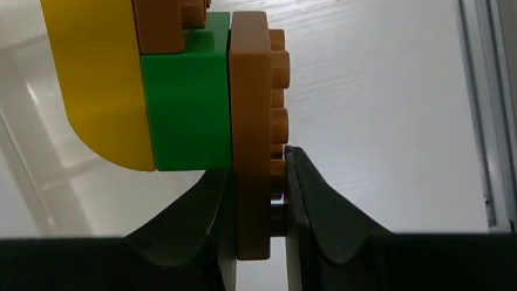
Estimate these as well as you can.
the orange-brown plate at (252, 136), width 0.014 m
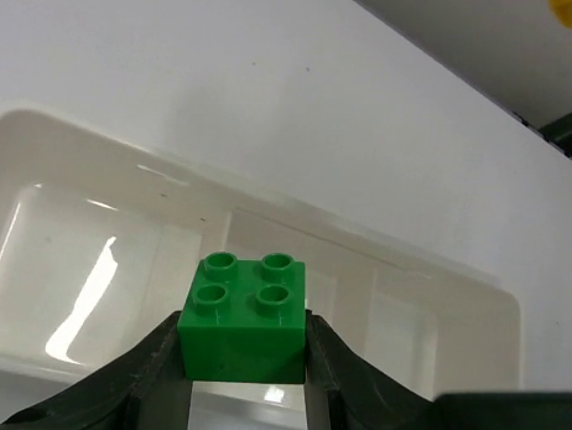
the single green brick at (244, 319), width 0.032 m
